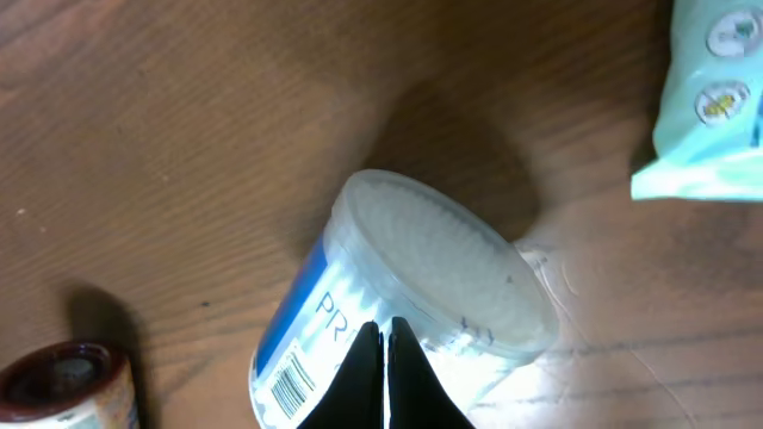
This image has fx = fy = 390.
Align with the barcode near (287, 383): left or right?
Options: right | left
left
